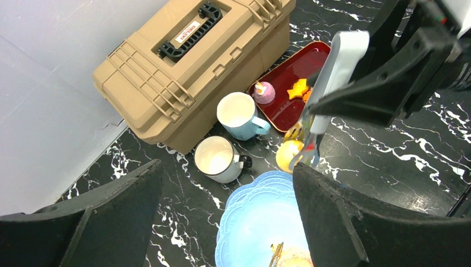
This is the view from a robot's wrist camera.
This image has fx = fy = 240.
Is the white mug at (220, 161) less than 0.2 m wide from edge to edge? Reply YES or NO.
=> YES.
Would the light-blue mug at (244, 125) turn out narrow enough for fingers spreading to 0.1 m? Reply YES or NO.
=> YES.
